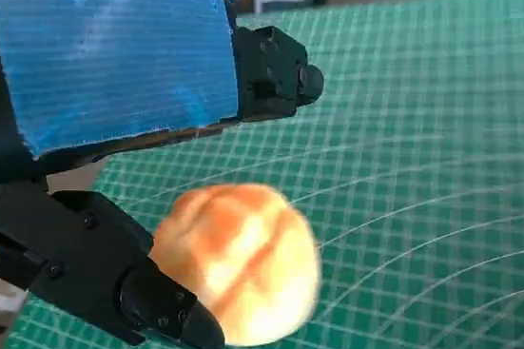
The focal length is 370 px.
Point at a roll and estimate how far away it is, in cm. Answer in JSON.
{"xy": [242, 263], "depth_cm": 14.7}
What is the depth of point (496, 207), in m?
0.170
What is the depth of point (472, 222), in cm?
17.0
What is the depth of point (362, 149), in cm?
21.1
